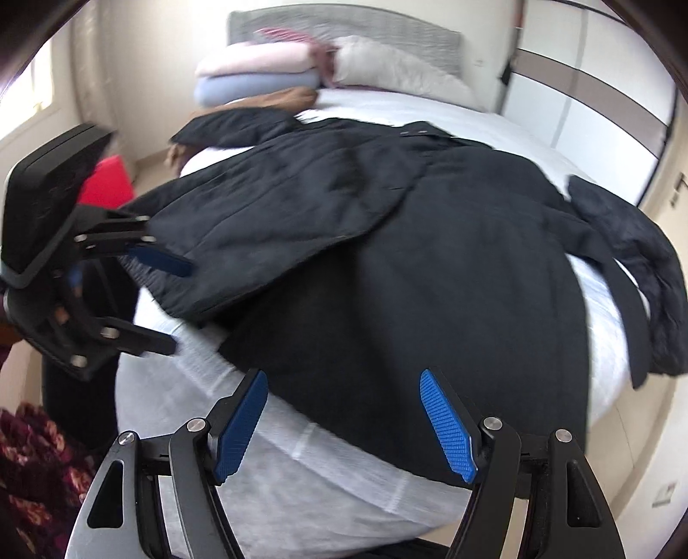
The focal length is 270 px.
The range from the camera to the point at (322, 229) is 27.3 cm.
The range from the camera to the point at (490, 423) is 7.0 cm.
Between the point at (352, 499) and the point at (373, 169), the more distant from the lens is the point at (373, 169).
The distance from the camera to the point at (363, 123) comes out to 52.5 cm.
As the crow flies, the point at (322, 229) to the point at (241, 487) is 24.8 cm.
